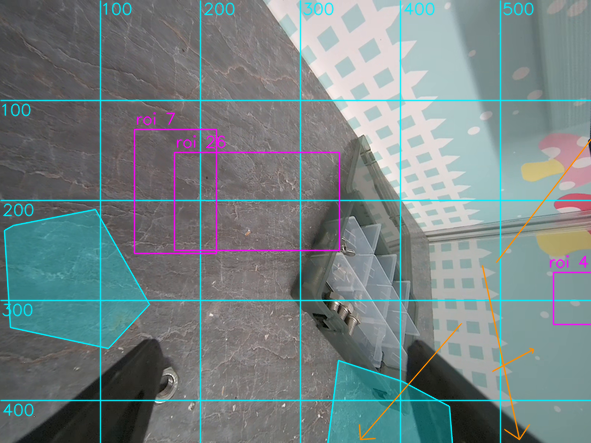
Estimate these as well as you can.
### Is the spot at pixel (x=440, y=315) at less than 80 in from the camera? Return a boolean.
true

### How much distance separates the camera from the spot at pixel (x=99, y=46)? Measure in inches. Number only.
7.7

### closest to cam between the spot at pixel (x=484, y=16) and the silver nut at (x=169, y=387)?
silver nut at (x=169, y=387)

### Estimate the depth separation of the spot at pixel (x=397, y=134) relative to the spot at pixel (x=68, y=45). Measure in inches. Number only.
16.5

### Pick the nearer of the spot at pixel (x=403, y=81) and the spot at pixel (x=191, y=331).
spot at pixel (x=191, y=331)

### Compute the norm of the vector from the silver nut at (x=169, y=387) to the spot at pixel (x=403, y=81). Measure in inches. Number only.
22.6

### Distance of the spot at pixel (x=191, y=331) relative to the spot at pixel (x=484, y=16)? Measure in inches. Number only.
22.5

